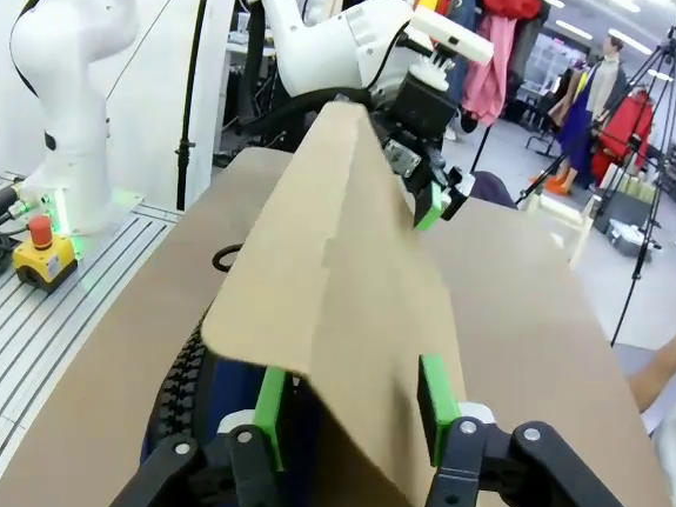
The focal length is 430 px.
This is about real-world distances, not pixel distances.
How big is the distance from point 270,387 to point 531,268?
1.911ft

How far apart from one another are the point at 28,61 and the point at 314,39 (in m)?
0.397

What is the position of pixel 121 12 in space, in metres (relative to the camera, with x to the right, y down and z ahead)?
(-0.343, -0.380, 0.535)

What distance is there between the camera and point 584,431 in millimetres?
354

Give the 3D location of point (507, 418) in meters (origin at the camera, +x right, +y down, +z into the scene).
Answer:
(0.160, 0.156, 0.361)

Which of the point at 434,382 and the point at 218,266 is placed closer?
the point at 434,382

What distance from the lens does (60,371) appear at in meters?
0.437

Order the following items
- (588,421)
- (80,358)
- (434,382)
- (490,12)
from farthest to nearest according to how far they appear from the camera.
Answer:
(490,12)
(588,421)
(80,358)
(434,382)

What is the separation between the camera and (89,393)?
0.293 meters

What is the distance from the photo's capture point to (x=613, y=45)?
3.023 metres

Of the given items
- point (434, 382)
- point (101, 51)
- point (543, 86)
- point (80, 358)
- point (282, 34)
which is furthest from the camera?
point (543, 86)

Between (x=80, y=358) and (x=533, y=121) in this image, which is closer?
(x=80, y=358)

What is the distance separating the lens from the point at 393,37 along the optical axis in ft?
1.248

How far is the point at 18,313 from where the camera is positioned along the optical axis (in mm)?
486

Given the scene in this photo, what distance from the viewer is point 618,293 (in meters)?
2.356

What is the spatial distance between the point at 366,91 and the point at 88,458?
0.404m

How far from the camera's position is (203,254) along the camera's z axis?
1.570 feet

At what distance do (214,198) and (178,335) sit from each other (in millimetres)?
268

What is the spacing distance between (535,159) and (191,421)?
16.521ft

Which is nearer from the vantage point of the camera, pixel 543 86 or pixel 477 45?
pixel 477 45

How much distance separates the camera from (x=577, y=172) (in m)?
3.419

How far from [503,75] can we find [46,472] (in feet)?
6.064

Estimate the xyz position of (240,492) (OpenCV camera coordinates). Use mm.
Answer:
(-22, 52, 82)
